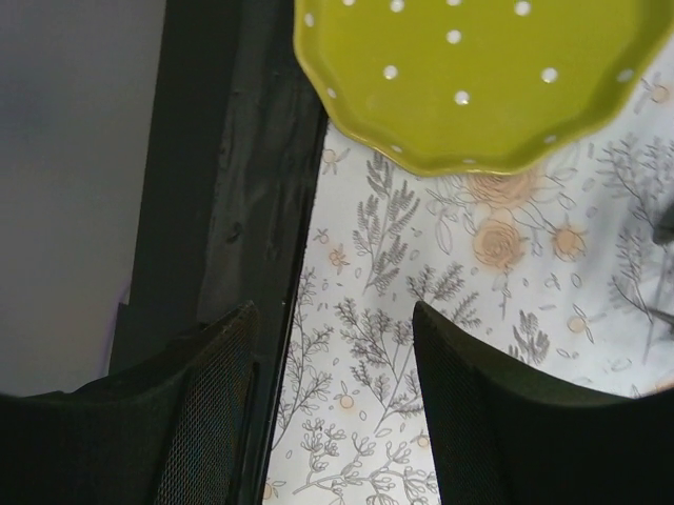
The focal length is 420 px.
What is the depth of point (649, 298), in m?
0.228
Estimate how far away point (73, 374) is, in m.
0.320
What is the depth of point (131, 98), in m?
0.287
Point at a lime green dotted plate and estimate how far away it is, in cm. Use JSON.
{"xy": [453, 86], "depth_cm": 23.2}
